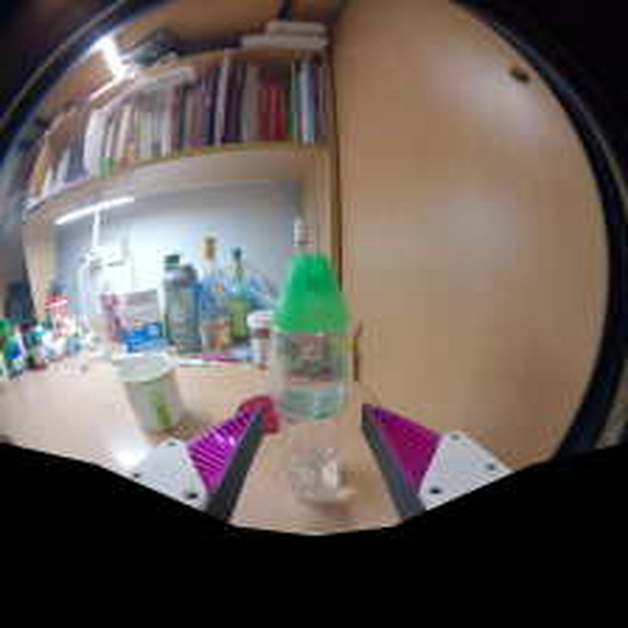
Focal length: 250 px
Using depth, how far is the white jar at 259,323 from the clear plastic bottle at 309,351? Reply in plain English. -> About 13.6 inches apart.
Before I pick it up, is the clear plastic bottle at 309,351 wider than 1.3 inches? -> Yes
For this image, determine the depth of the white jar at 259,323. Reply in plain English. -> About 18.9 inches from the camera.
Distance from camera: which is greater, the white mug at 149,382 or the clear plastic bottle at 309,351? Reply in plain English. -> The white mug, I'd say.
